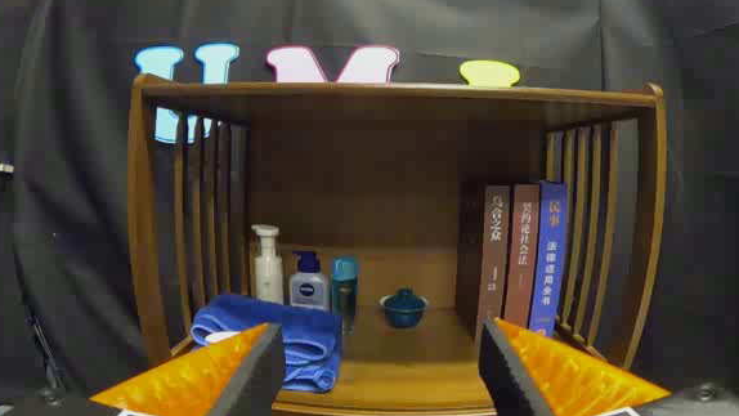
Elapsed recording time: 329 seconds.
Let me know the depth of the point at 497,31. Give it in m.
That's 0.984 metres.
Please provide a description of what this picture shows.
The picture shows a wooden shelf with slatted sides holding a folded blue towel, several bottles, a small lidded bowl and upright books, set against a dark fabric backdrop with two gripper fingers in the foreground.
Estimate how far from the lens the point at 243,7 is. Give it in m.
Roughly 0.995 metres from the viewpoint.
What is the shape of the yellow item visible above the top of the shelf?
The visible part of the yellow item is rounded, roughly like an oval.
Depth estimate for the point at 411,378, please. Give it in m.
That's 0.487 metres.
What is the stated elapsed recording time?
The stated elapsed recording time is 329 seconds.
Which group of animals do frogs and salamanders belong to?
Amphibians
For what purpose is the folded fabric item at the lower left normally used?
It appears to be a towel, which is normally used for drying or wiping.
